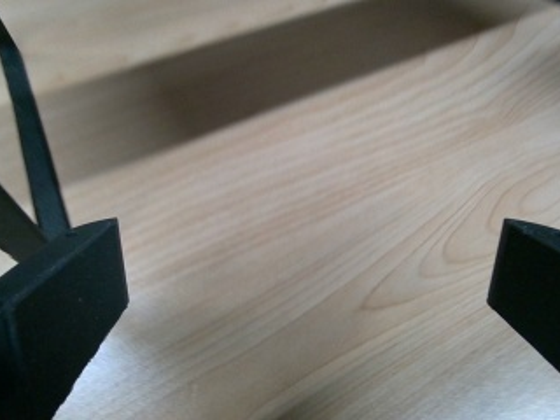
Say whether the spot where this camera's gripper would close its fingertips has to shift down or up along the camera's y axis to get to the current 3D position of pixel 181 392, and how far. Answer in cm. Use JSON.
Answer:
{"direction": "down", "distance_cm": 6.3}

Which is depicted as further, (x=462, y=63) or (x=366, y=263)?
(x=462, y=63)

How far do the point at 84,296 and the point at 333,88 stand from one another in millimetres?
201

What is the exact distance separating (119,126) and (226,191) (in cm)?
7.5

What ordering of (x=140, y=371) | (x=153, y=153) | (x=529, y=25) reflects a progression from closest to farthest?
1. (x=140, y=371)
2. (x=153, y=153)
3. (x=529, y=25)

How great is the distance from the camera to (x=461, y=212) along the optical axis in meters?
0.194

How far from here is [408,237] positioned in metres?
0.186

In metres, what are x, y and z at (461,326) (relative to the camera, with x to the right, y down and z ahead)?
(0.078, 0.050, 0.166)

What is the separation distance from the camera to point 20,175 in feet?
0.609

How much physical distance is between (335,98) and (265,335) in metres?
0.145

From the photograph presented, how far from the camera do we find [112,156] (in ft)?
0.654

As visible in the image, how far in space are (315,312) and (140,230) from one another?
9.0 cm

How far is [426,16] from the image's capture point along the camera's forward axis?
0.286 metres

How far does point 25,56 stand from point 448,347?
0.291m

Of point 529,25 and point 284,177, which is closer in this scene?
point 284,177

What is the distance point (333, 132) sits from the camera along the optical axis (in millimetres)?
216

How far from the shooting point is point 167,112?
0.218 meters

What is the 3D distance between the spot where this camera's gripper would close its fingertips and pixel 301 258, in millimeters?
66

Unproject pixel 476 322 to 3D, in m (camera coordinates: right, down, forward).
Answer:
(0.085, 0.049, 0.167)

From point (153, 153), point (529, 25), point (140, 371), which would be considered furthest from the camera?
point (529, 25)

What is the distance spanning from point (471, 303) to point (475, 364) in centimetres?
2.6

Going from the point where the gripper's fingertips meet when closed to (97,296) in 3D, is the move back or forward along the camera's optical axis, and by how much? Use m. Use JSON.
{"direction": "back", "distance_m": 0.037}

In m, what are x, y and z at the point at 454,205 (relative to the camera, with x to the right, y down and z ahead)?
(0.088, -0.002, 0.196)

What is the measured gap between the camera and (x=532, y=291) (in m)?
0.082

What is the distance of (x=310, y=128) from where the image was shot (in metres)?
0.216

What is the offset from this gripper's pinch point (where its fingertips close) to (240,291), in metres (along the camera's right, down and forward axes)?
(-0.023, 0.028, 0.054)

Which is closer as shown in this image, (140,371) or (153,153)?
(140,371)
